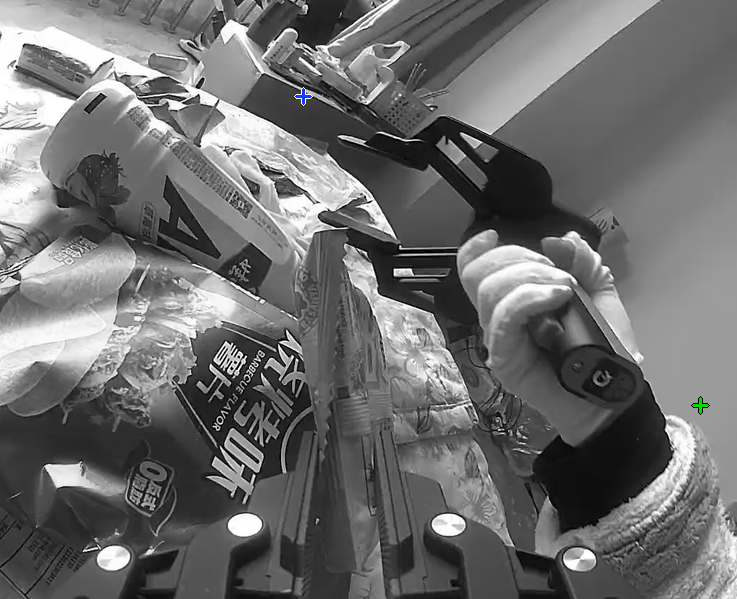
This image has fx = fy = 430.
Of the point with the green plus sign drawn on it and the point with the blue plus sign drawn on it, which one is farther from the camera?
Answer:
the point with the green plus sign drawn on it
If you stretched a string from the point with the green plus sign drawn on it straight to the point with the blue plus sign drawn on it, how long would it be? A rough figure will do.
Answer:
1.70 m
